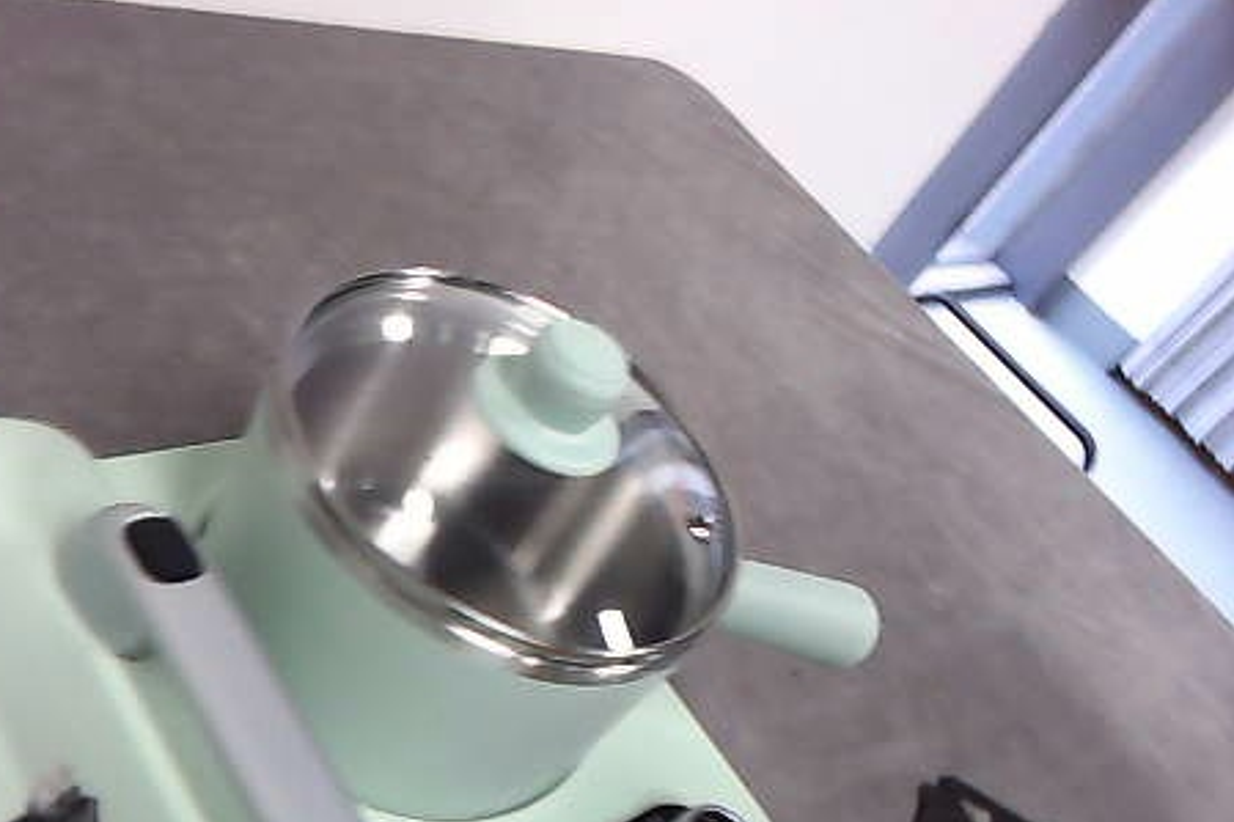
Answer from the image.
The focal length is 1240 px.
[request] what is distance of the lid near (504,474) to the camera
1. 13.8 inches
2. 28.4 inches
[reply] 1
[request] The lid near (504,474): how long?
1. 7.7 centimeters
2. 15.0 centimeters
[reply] 2
